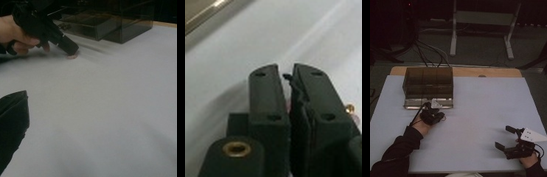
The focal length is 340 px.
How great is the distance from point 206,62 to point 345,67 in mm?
48

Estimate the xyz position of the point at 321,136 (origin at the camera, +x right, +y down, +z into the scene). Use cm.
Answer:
(1.0, 1.0, 7.1)

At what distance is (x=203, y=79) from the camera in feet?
0.38

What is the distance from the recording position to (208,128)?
4.26 inches

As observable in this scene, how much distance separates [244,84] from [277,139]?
47 millimetres

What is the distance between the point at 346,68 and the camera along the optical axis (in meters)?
0.12

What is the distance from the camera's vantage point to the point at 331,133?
0.234ft

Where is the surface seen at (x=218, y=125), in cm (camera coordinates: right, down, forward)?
(-1.8, 1.2, 10.9)

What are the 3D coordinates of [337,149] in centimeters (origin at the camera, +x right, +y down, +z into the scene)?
(1.3, 1.3, 7.2)

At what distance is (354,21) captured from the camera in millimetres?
129

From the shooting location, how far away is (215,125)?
10.9cm

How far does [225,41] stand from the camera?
12.1cm

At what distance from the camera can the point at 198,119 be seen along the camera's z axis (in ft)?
0.36

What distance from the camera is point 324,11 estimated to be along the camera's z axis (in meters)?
0.13
